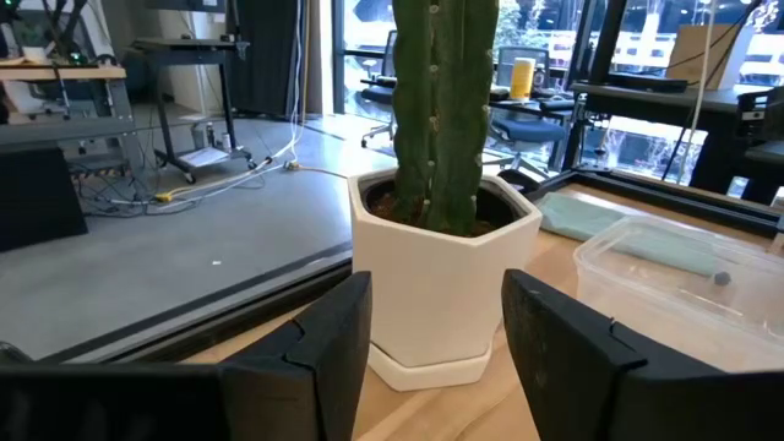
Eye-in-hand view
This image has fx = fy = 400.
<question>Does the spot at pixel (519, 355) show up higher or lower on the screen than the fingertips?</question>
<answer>The spot at pixel (519, 355) is lower in the photo.</answer>
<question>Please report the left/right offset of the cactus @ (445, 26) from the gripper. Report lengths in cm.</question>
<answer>Approximately 1.7 centimeters to the right.</answer>
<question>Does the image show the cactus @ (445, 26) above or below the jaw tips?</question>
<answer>The cactus @ (445, 26) appears above the jaw tips in the image.</answer>
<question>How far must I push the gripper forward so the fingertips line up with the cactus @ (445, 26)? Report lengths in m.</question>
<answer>Something like 0.149 meters.</answer>
